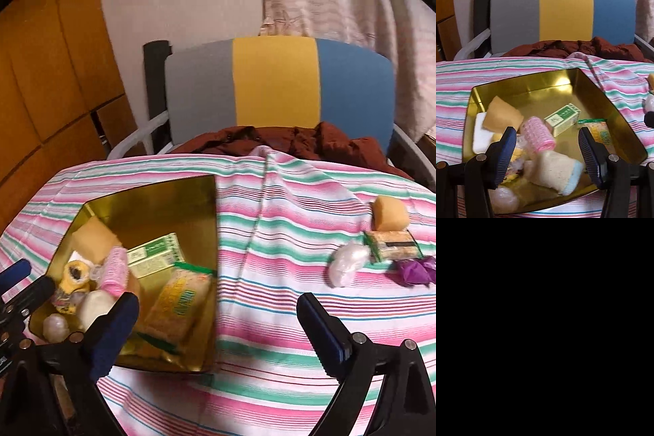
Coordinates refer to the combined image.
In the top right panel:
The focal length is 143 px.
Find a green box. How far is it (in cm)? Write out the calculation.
Position in the image: (562, 118)
Opposite edges: (558, 109), (569, 127)
Size in pixels = √((569 - 558)² + (127 - 109)²) = 21 px
Real size ≈ 4.1 cm
Depth = focal length × real size / size in pixels = 143 × 4.1 / 21 = 27.9 cm
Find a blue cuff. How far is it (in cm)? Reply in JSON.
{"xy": [574, 177], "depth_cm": 15.9}
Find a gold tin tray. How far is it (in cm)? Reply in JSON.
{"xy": [527, 82], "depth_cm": 34.7}
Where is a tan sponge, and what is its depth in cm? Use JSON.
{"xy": [501, 117], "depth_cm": 23.3}
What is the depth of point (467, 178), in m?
0.053
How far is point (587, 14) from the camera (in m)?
0.866
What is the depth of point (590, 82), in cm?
31.6
